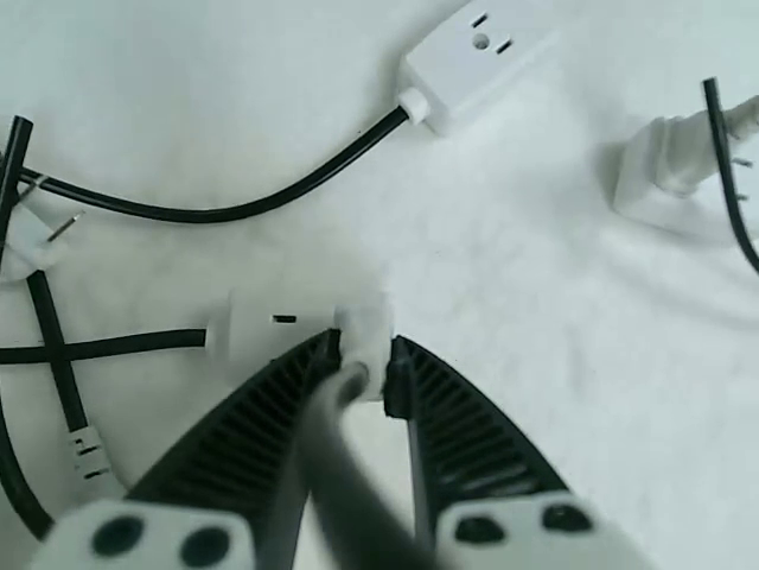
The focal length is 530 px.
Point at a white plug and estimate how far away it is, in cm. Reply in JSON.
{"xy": [457, 71], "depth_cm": 18.3}
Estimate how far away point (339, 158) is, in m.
0.183
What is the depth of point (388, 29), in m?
0.199
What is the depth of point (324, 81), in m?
0.192
